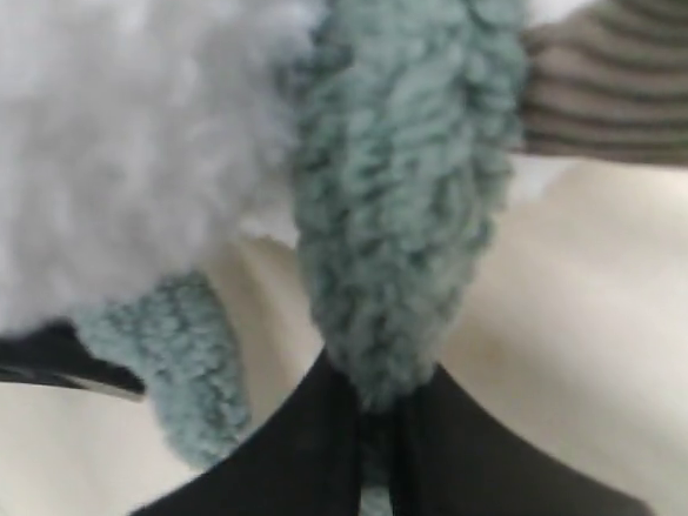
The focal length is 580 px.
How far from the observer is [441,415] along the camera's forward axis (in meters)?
0.081

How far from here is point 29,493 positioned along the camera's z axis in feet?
0.743

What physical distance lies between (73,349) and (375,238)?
111 millimetres

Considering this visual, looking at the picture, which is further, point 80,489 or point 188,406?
point 80,489

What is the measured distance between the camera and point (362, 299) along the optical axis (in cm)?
8.7

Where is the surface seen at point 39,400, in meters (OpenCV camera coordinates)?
(-0.117, 0.055, 0.229)

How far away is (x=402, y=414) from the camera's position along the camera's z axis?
8.4cm

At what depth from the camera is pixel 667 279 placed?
154 millimetres

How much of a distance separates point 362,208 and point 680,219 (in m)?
0.115

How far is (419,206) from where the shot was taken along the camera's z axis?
0.255ft

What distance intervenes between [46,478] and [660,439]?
20.9 centimetres

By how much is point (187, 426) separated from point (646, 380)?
0.390 feet

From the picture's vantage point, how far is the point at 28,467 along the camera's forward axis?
228mm

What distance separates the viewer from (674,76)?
0.205ft

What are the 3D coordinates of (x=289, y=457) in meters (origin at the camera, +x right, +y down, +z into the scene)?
(-0.006, 0.024, 0.070)

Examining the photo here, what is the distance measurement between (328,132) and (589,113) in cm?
3.2

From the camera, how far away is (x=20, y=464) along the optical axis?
0.755 feet

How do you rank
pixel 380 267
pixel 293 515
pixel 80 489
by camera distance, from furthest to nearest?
pixel 80 489 > pixel 380 267 > pixel 293 515

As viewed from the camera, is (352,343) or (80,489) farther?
(80,489)

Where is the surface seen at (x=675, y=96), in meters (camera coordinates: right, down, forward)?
(0.037, -0.018, 0.063)

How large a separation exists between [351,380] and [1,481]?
206mm

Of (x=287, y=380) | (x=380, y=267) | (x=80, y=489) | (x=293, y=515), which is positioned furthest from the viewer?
(x=80, y=489)
